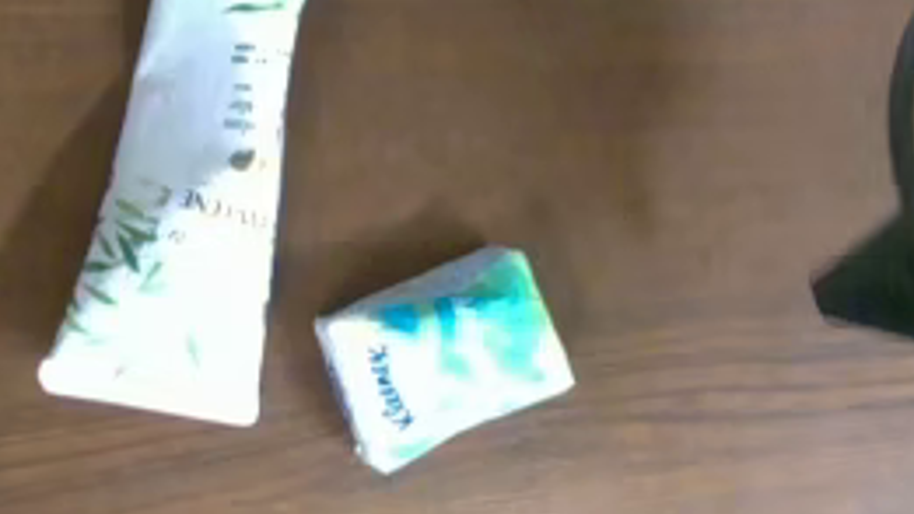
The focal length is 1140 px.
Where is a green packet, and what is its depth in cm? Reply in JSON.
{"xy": [446, 354], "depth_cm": 36.7}
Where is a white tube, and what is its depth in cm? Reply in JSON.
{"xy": [159, 344], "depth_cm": 35.3}
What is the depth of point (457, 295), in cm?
36.5
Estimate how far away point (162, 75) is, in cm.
36.1
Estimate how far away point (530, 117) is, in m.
0.416
